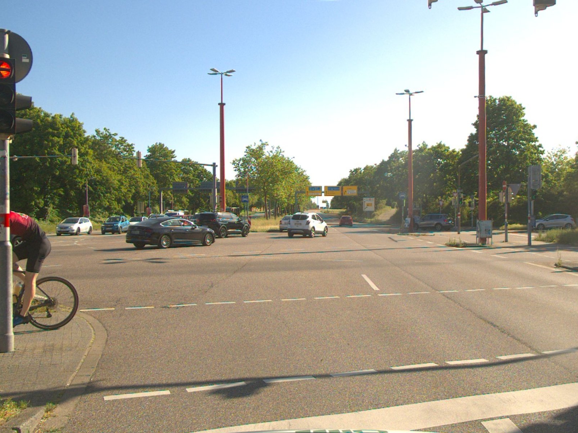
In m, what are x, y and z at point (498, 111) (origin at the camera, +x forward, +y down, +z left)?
(66.05, -11.48, -24.03)

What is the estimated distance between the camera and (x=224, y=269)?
16429 mm

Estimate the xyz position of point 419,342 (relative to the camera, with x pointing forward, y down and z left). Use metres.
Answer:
(7.24, 1.50, -1.64)

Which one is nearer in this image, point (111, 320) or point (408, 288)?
point (111, 320)

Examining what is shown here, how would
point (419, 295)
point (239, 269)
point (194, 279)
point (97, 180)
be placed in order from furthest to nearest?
1. point (97, 180)
2. point (239, 269)
3. point (194, 279)
4. point (419, 295)

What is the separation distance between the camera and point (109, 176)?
3033 inches

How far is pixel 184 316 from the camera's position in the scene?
30.0 feet

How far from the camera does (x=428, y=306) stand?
1012 centimetres

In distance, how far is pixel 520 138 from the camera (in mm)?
63085

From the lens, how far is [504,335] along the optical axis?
772 cm

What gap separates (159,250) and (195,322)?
16.9 metres

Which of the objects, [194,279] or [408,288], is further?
[194,279]

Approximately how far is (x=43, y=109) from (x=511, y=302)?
68.0 metres

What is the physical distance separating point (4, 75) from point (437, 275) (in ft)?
37.4

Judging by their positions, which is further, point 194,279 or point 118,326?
point 194,279

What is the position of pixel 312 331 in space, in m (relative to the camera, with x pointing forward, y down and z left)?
(7.94, 1.49, -0.32)

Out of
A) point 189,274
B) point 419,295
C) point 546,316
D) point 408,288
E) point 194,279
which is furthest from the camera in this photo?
point 189,274

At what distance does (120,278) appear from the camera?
14.5 m

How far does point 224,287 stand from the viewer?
12.7 meters

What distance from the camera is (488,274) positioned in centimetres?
1550

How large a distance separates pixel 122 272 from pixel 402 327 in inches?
386

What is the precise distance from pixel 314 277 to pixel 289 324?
596 centimetres

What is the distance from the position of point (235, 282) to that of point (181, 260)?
6.76m
